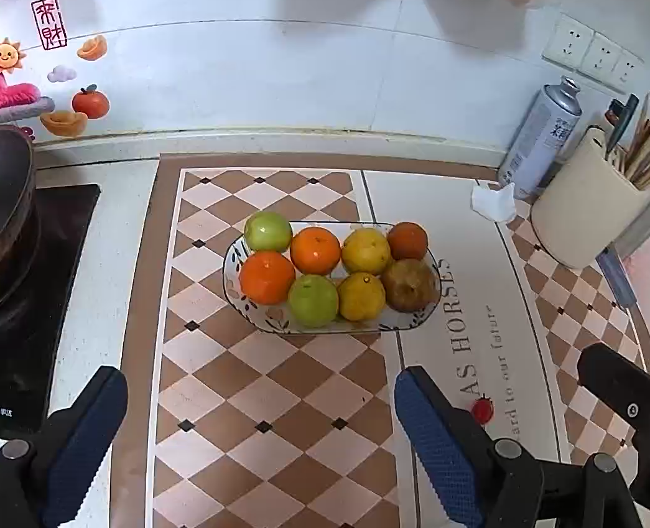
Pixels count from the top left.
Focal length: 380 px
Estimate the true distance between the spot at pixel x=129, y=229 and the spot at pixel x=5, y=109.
31.1 cm
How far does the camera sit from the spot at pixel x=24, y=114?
43.1 cm
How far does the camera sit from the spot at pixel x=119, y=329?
40.2 cm
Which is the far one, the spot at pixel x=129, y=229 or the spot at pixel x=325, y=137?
the spot at pixel x=325, y=137
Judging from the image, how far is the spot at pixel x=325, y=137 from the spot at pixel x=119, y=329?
41.6 cm
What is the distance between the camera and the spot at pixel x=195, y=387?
38.5 cm
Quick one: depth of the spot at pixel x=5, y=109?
41.0 cm
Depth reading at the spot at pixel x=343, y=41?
45.6 cm
